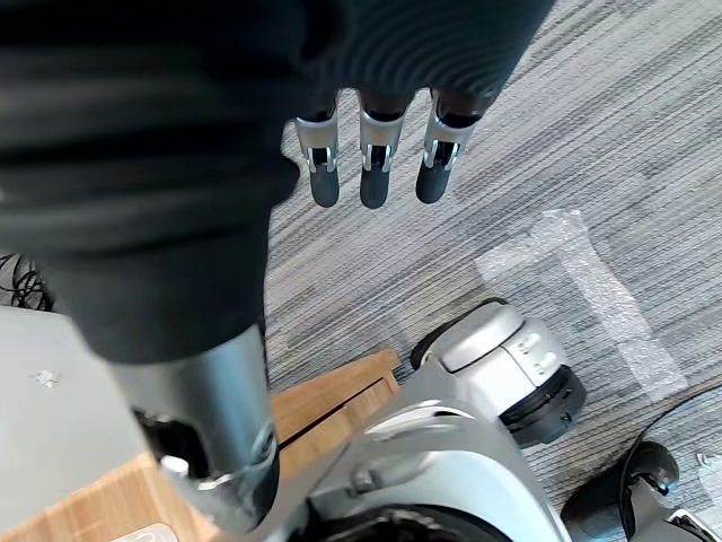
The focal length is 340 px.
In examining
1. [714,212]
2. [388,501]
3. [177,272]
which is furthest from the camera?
[714,212]

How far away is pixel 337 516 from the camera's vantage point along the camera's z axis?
120mm

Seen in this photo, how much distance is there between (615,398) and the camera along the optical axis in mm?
550

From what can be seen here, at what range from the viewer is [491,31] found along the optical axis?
62mm

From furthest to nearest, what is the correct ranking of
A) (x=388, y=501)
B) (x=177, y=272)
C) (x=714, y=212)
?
(x=714, y=212) > (x=388, y=501) > (x=177, y=272)

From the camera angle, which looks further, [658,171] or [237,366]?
[658,171]

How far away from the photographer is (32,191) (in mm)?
41

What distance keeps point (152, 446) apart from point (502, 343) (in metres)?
0.277

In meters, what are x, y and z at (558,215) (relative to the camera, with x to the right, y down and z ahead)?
(0.341, -0.114, 0.562)

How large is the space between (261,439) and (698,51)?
31.70 inches

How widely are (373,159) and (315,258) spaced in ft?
1.753

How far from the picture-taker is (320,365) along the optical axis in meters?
0.711

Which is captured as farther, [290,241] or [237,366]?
[290,241]

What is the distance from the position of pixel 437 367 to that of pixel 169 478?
22.9 centimetres

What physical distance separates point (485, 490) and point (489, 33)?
0.142m

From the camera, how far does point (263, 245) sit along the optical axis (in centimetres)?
5.7

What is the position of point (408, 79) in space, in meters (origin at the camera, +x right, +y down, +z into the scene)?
(0.012, -0.043, 0.071)

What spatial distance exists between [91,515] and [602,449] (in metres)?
0.691

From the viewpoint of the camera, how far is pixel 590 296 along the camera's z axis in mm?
555

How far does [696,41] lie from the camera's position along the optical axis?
504mm

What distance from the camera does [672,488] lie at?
0.491 m

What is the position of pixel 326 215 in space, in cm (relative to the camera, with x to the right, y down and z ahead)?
(-5.2, -13.9, 68.1)

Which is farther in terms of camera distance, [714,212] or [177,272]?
[714,212]
